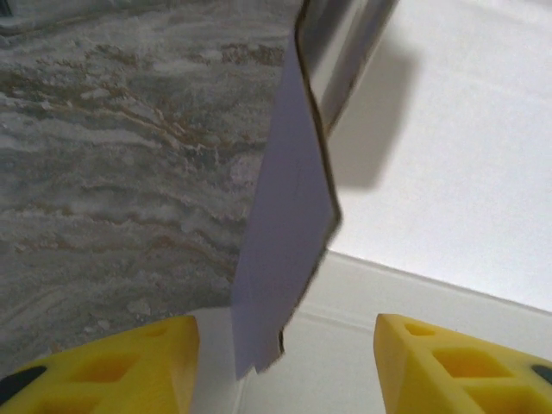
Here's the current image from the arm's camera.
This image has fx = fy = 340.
In camera coordinates, point (310, 366) has a depth of 16.0 centimeters.
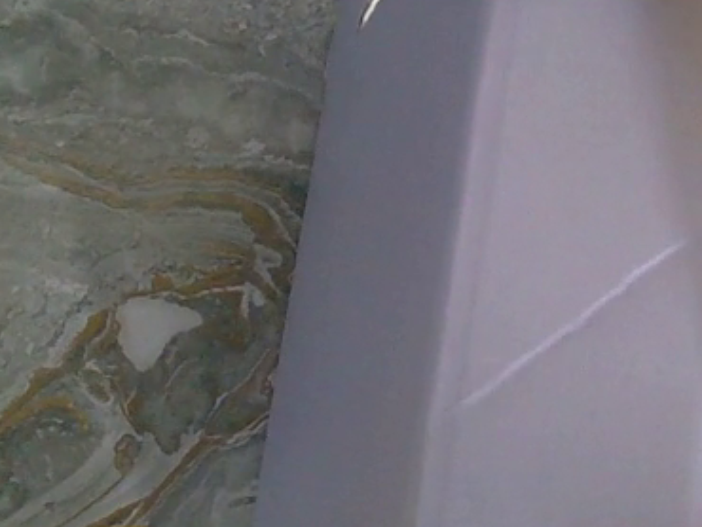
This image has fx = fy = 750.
In camera coordinates, point (518, 253) has a depth of 8.1 centimeters.
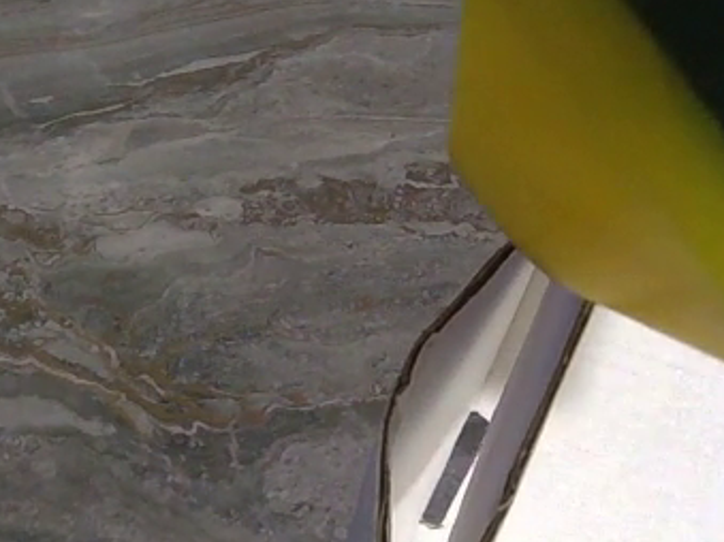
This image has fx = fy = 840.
In camera coordinates, point (112, 483) has a depth of 22.1 centimeters.
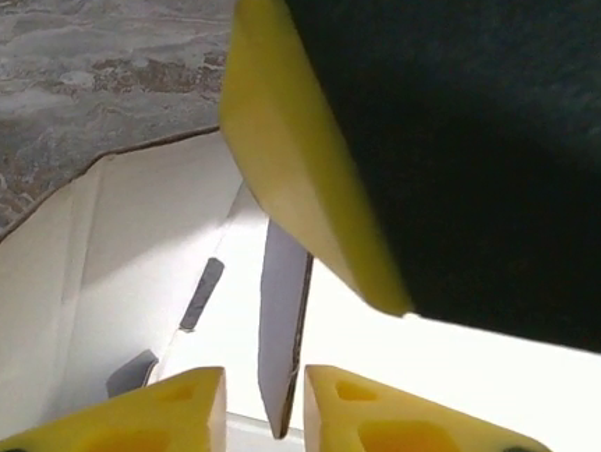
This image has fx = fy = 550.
In camera coordinates, point (577, 348) has a depth of 4.7 centimeters.
